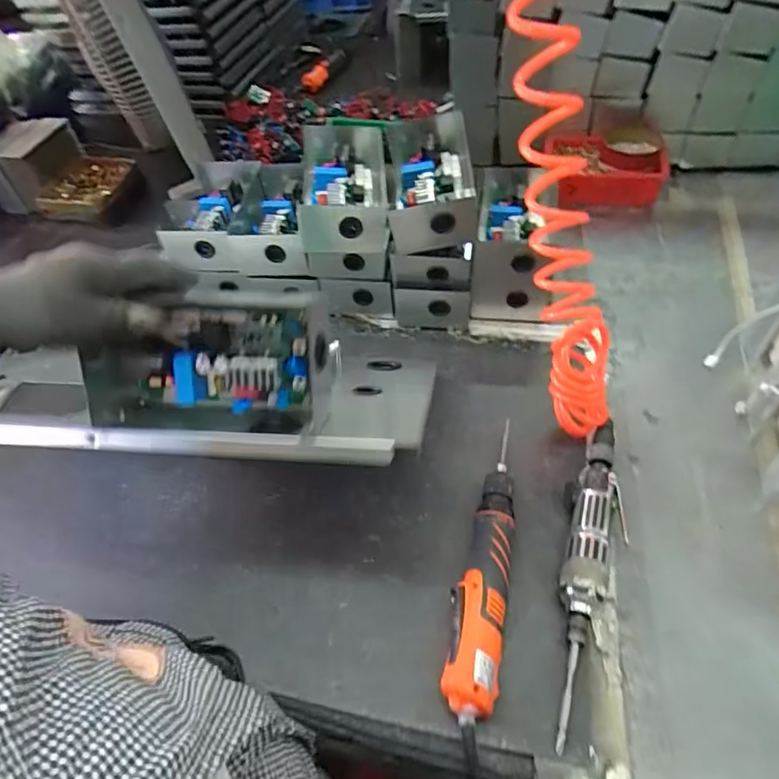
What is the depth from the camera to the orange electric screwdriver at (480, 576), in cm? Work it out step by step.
Edge pixels: (507, 419), (474, 723)
Actual size across the view: about 30.2 cm
Apparent size = sqrt((507 - 474)^2 + (723 - 419)^2) = 306 px
Focal length: about 530 px
Distance = focal length * actual size / apparent size = 530 * 30.2 / 306 = 52.3 cm
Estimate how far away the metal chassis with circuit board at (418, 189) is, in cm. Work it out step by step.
Edge pixels: (433, 115), (433, 252)
Actual size across the view: about 17.9 cm
Apparent size = 252 - 115 = 137 px
Distance = focal length * actual size / apparent size = 530 * 17.9 / 137 = 69.2 cm
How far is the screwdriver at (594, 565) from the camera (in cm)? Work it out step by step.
Edge pixels: (592, 433), (562, 754)
Actual size across the view: about 31.0 cm
Apparent size = sqrt((592 - 562)^2 + (754 - 433)^2) = 322 px
Distance = focal length * actual size / apparent size = 530 * 31.0 / 322 = 51.0 cm
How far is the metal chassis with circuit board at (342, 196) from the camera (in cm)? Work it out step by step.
Edge pixels: (343, 125), (342, 252)
Actual size across the view: about 16.9 cm
Apparent size = sqrt((343 - 342)^2 + (252 - 125)^2) = 127 px
Distance = focal length * actual size / apparent size = 530 * 16.9 / 127 = 70.5 cm
